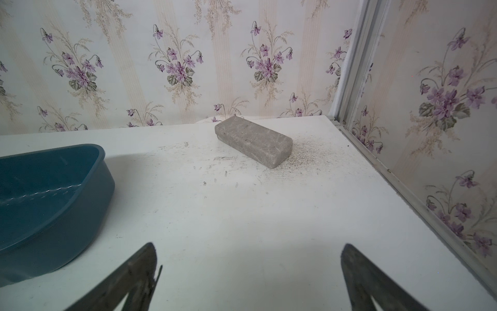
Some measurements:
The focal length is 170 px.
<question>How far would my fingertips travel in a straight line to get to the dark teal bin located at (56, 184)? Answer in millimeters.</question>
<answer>371 mm</answer>
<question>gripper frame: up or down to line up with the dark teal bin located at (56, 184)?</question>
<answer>down</answer>
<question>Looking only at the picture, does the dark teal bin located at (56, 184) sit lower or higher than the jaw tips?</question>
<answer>higher</answer>
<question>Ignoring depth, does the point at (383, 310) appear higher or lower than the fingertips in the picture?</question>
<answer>lower</answer>
